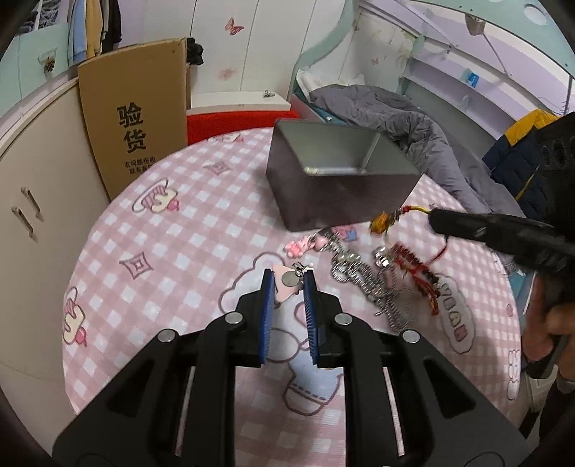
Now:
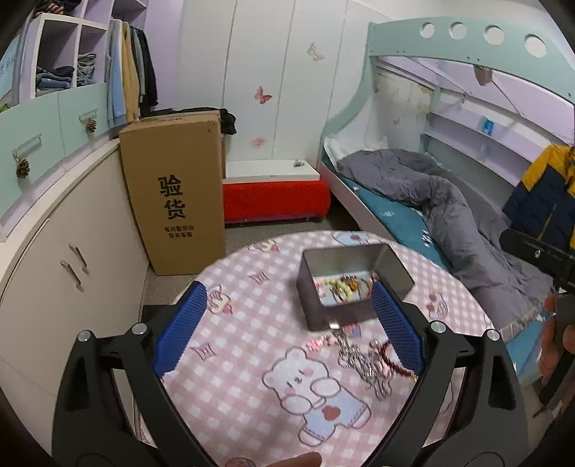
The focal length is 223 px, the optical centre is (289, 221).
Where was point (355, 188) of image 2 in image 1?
[328, 117]
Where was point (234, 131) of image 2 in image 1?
[200, 61]
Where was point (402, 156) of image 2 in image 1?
[379, 94]
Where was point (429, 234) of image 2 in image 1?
hidden
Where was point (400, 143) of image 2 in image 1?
[377, 82]
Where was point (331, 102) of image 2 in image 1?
[306, 35]
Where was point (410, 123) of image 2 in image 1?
[390, 64]
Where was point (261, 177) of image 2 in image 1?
[228, 106]
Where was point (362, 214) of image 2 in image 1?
hidden
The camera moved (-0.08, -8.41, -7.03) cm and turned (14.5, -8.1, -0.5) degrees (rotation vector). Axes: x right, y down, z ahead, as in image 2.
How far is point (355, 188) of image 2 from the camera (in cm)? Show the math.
Same point in image 1: (328, 117)
Lens distortion: too large to triangulate
Estimated depth ≈ 130.9 cm
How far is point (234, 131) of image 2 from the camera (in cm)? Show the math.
Same point in image 1: (200, 61)
Lens distortion: too large to triangulate
Estimated depth ≈ 130.2 cm
